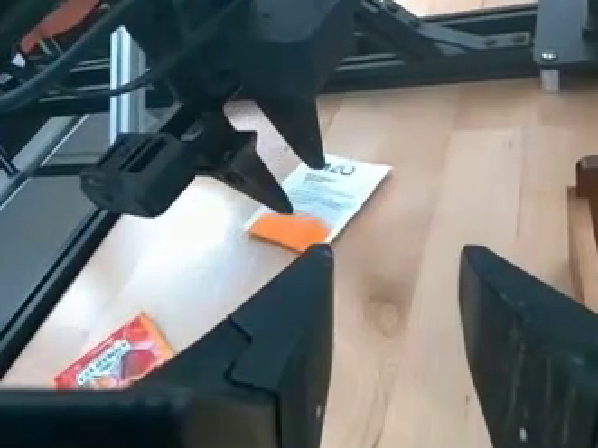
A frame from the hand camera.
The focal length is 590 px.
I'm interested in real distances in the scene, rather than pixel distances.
Question: If I drew a straight line from the spot at <499, 266> to the spot at <530, 280>, how long would it be?
Answer: 7 mm

Question: Order the spot at <530, 280> and the spot at <367, 9> by distance to the camera: which is closest?
Answer: the spot at <530, 280>

Question: Along the viewing direction, how far away is the spot at <37, 364>?
Answer: 358 mm

Question: Figure out the depth difference between the spot at <506, 121> and the closer spot at <499, 266>
Answer: 280 mm

Question: What's the spatial distance between the spot at <103, 186> and the spot at <506, 121>?
Answer: 254 mm

